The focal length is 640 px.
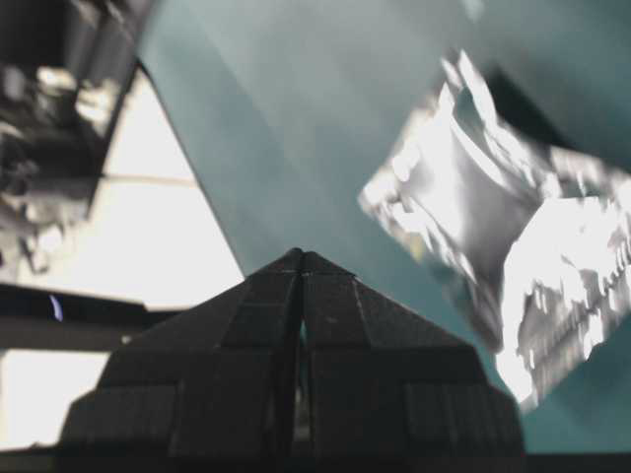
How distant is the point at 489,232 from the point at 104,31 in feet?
2.395

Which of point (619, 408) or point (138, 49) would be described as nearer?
point (619, 408)

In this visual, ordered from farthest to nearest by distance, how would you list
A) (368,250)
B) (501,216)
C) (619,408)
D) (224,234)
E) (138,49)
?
(138,49) > (224,234) > (368,250) > (501,216) > (619,408)

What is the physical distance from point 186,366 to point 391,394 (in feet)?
0.089

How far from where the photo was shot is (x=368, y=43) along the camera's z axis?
451mm

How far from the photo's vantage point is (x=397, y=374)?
81 millimetres

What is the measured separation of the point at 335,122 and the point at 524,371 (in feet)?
0.765

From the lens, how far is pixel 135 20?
790 millimetres

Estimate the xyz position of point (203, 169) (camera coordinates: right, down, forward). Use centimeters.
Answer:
(-10.8, -7.6, 64.2)

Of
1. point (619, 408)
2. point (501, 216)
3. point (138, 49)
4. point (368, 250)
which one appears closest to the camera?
point (619, 408)

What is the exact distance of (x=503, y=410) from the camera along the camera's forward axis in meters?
0.079

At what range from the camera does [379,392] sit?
0.079m

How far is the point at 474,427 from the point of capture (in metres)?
0.077

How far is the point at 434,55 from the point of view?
40.1cm

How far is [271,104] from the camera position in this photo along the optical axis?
0.543m

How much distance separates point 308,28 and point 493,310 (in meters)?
0.282

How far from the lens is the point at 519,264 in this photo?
1.095 ft

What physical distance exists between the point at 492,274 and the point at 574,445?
0.309 feet

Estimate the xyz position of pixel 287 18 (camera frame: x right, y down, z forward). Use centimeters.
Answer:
(-2.0, -18.9, 53.0)

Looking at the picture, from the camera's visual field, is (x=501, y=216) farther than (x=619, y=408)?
Yes

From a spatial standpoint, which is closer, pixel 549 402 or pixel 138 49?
pixel 549 402

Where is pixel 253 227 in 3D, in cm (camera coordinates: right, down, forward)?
(-5.1, -1.7, 56.2)

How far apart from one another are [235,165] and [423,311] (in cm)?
26.4
